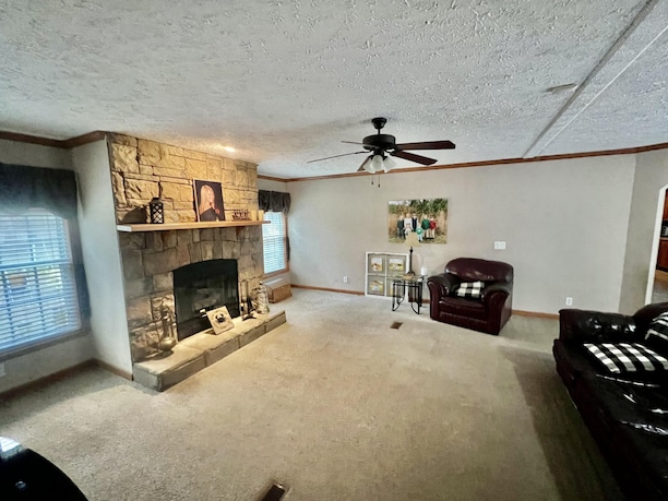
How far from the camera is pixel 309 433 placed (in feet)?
7.02

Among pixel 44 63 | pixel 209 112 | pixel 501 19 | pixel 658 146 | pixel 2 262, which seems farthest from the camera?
pixel 658 146

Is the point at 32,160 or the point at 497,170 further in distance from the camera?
the point at 497,170

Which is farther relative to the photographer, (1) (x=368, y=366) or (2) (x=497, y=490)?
(1) (x=368, y=366)

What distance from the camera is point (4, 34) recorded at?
1.23m

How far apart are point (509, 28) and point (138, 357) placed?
12.7 ft

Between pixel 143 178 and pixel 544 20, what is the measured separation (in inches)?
132

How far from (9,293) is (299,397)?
289 cm

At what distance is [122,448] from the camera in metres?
2.06

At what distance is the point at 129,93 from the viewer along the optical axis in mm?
1864

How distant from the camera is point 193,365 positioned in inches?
118

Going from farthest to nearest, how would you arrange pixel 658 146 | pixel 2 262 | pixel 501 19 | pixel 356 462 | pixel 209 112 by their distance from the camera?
pixel 658 146
pixel 2 262
pixel 209 112
pixel 356 462
pixel 501 19

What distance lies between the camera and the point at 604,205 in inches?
153

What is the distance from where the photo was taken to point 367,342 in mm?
3643

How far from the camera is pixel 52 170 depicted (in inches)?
112

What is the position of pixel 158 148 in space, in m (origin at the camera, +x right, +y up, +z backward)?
(-1.87, 1.09, -3.08)

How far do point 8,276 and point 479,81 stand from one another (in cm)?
425

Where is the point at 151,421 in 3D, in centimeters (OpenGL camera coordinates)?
(-148, -139, -232)

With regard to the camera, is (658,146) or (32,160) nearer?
(32,160)

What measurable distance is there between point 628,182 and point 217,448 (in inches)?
219

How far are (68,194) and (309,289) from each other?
4.25 metres

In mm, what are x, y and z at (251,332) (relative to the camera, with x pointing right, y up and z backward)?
(-1068, -1065, -3706)

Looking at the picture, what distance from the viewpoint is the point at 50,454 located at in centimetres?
202
